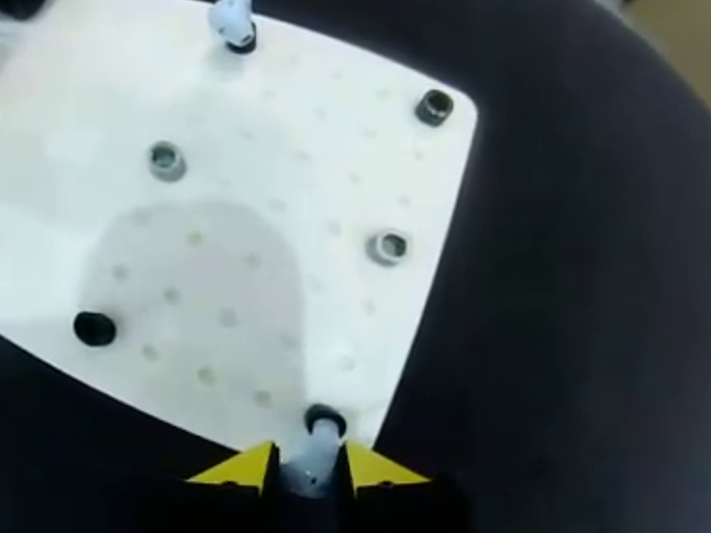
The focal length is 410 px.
Based on this photo, what's the distance between the light-blue earbud at (232,16) and pixel (180,188)? Give it in mm. -> 61 millimeters
Give me the range from the camera to pixel (471,337). Give it in mm. -> 144 millimeters
Tell me how far it is between the dark socket at (325,421) and pixel (471,337). Give it in mm. -> 63 millimeters
Find the distance between the light-blue earbud at (232,16) and the camera. Give it in mm. -> 107 millimeters
So how far away from us is the dark socket at (325,421) in this picture? Give it in mm. -> 114 millimeters
Estimate how far pixel (226,449) lies from pixel (473,54) in the physical scene. Give it in mm. -> 195 millimeters
